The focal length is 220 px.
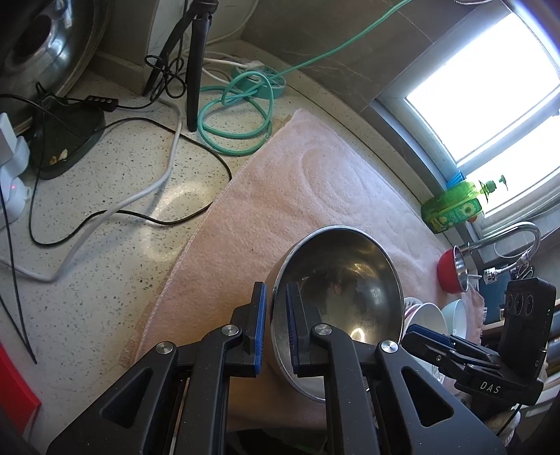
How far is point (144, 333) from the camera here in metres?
0.132

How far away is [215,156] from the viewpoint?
0.264 metres

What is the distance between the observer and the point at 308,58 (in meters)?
0.367

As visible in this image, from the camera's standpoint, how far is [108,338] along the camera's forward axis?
137mm

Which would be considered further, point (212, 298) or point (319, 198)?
point (319, 198)

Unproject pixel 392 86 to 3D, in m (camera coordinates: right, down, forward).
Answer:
(0.316, -0.395, 0.420)

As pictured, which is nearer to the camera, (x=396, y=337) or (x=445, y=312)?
(x=396, y=337)

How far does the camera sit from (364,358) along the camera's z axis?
0.225 ft

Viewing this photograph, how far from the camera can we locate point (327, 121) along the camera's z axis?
0.436 meters

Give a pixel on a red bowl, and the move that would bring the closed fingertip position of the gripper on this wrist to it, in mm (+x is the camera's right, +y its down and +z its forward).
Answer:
[450,273], offset (365, 52, 205)

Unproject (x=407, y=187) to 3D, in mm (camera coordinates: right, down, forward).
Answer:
(368, -127, 513)

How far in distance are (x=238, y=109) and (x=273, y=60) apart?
0.696ft

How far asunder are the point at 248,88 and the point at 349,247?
0.341m

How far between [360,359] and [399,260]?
0.291 m

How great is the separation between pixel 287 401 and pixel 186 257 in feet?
0.562

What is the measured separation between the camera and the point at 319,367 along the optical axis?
0.068 m

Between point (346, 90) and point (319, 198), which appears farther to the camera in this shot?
point (346, 90)

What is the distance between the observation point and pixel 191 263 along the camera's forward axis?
0.173 metres

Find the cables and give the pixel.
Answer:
[210,116]
